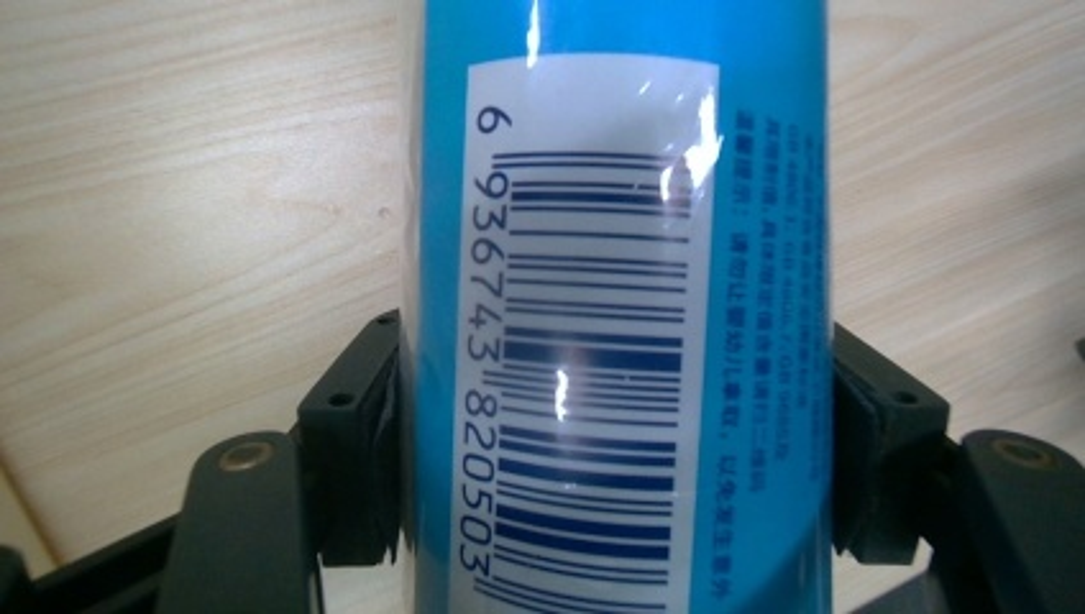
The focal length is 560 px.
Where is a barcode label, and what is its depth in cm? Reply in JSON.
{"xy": [592, 147], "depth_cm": 5.8}
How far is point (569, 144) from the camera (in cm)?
5.9
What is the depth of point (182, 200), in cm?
16.7
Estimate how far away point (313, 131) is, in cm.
17.4
